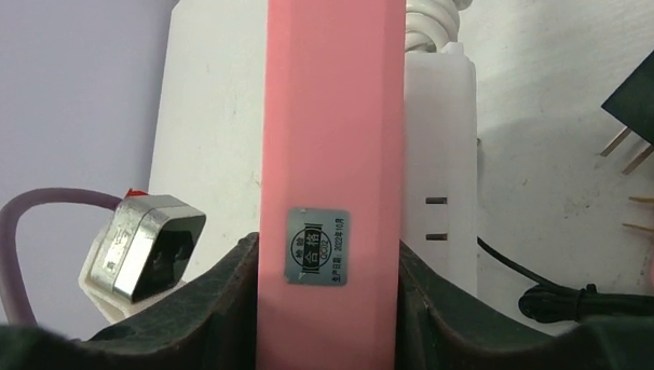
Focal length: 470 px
Is it the case that the surface at 281,215 is closer to the camera than the surface at 641,88? Format: JSON
=> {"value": true}
Say how far the surface at 181,348 is from the flat pink block at 330,88. (Unit: millimeters) Format: JSON
=> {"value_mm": 58}
The surface at 181,348 or the surface at 369,358: which one is nearer the camera? Format: JSON
=> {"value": "surface at 181,348"}
From where this photo was taken, how far away is the flat pink block at 330,88 in millimeters? Format: JSON
=> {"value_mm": 97}
what is distance between the surface at 233,65 and the surface at 146,177
(Unit: millimeters) Format: JSON
=> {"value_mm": 311}
